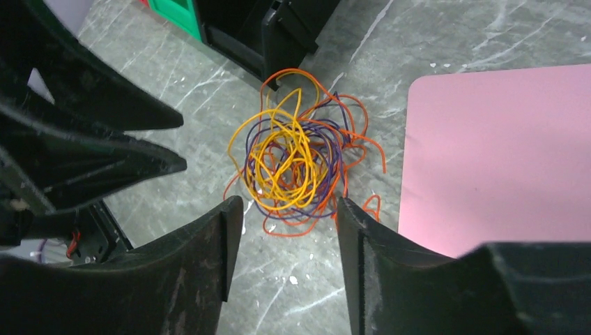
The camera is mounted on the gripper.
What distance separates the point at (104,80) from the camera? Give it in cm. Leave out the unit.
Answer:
19.2
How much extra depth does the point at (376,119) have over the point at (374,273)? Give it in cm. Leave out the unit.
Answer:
20.2
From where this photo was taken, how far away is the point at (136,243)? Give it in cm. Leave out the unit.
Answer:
38.5
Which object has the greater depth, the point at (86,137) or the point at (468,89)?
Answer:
point at (468,89)
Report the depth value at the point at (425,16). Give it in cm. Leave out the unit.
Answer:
26.4
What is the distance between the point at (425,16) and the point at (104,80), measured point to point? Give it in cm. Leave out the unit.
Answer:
25.8
